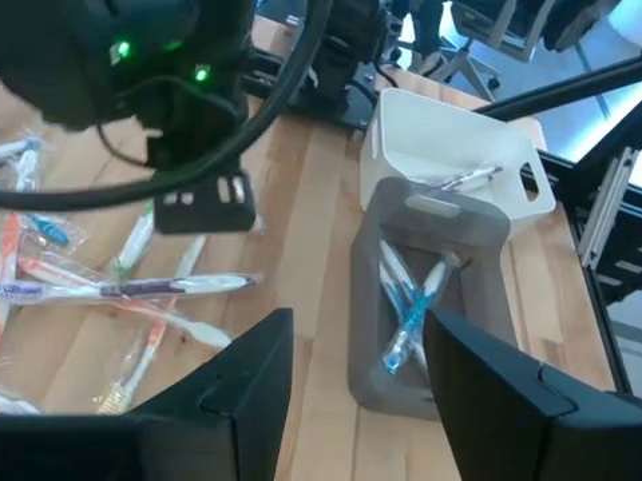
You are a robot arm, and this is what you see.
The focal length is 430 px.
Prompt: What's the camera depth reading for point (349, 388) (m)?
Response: Depth: 0.35 m.

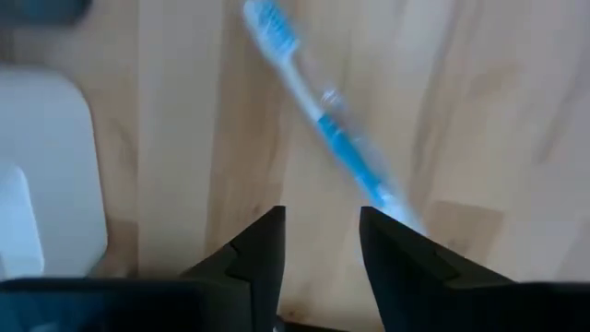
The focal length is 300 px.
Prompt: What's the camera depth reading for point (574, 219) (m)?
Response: Depth: 0.17 m.

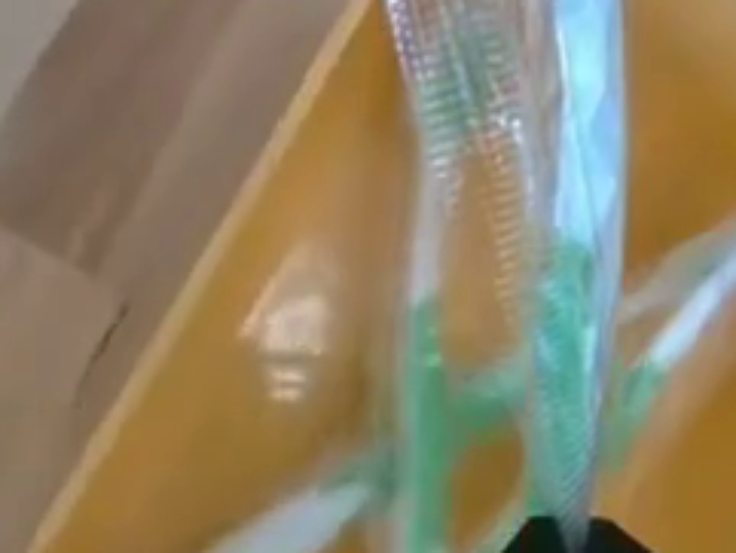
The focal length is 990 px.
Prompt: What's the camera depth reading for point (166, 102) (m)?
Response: Depth: 0.21 m.

